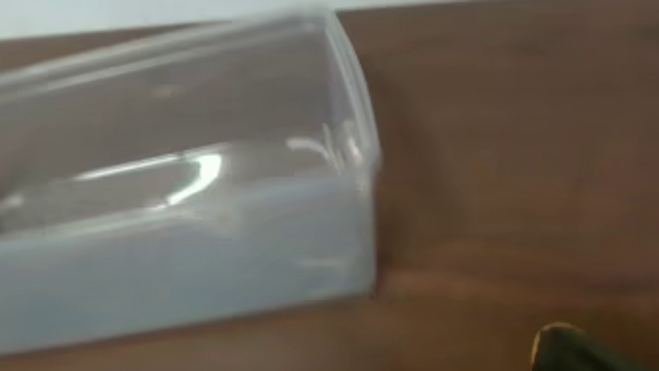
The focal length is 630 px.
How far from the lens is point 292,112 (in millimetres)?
449

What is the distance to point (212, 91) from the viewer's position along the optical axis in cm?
42.7

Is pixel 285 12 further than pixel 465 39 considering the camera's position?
No

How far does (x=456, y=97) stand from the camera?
48.5 centimetres

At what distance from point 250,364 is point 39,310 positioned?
11.7 centimetres

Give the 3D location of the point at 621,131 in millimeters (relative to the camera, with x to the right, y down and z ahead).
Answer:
(183, -35, 430)

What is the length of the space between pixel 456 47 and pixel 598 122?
0.140 meters

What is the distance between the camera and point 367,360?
1.069ft

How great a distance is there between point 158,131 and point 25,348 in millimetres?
175

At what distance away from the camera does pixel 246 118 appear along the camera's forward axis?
1.467ft

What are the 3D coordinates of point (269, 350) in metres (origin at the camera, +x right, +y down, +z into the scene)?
(-0.033, 0.088, 0.336)

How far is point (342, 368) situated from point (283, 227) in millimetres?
79

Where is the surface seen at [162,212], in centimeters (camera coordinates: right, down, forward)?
(-7.9, 1.3, 28.7)

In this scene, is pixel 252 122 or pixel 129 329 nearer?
pixel 129 329

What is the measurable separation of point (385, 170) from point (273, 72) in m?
0.101

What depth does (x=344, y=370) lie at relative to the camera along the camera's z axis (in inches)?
12.73

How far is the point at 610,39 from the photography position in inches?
20.13

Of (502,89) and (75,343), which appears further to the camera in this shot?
(502,89)

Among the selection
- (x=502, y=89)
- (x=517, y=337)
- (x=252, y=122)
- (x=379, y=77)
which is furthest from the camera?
(x=379, y=77)

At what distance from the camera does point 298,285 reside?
342mm

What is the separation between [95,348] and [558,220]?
0.275m

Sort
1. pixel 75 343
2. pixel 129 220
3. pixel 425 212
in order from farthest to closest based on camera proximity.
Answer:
1. pixel 425 212
2. pixel 75 343
3. pixel 129 220

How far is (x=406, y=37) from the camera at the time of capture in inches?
22.03
